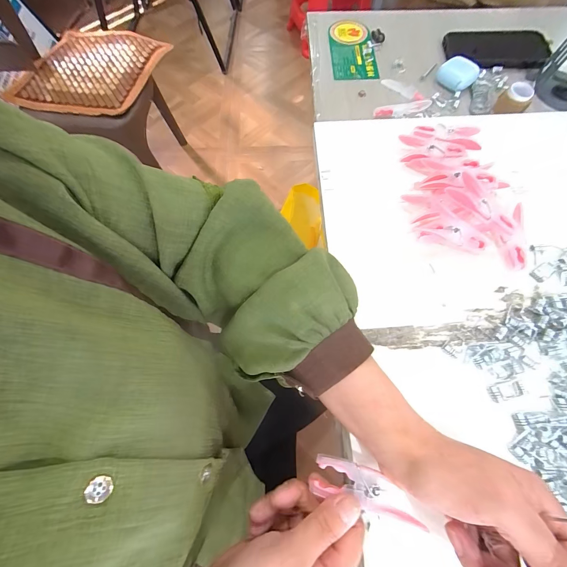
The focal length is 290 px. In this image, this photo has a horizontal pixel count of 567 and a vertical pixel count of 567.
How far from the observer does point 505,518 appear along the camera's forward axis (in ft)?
0.499

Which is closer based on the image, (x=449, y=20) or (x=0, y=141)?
(x=0, y=141)

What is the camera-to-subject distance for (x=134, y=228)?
0.648 ft

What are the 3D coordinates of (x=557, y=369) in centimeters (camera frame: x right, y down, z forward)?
(23.8, 7.5, 25.2)

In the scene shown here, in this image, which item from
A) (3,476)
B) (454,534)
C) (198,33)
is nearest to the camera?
(3,476)

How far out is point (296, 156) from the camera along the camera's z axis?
1326mm

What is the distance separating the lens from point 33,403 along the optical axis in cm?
14.2

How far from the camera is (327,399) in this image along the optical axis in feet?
0.742

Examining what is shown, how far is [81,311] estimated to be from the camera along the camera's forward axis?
156 millimetres

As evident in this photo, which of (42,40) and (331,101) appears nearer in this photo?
(331,101)

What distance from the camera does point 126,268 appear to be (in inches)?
7.79

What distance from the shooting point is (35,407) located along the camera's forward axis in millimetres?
142

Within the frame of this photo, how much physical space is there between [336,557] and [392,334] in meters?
0.169

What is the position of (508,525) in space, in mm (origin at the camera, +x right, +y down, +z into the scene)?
(118, 126, 152)

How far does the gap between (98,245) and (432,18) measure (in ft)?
1.992

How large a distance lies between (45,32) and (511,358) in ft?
6.123

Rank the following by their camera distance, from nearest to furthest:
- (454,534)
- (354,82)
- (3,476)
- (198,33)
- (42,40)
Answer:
1. (3,476)
2. (454,534)
3. (354,82)
4. (42,40)
5. (198,33)

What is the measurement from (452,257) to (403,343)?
10.8 centimetres

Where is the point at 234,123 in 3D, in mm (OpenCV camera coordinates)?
(-233, -761, 1384)

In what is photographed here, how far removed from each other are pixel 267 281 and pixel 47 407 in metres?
0.142

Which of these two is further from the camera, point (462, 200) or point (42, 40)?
point (42, 40)

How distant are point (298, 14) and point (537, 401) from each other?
1953 mm

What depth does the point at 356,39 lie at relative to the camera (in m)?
0.470
